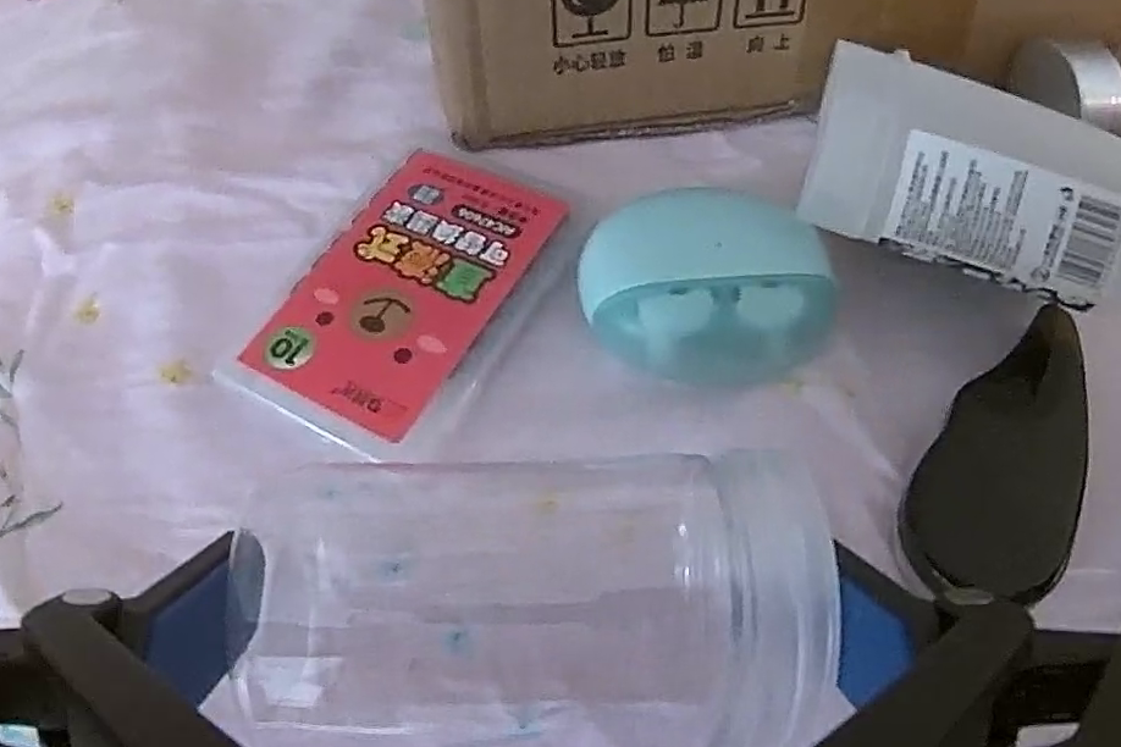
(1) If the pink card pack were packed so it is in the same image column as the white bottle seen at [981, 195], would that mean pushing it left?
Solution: no
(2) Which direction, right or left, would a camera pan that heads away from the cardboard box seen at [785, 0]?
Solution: left
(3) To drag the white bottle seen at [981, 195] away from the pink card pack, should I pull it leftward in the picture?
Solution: no
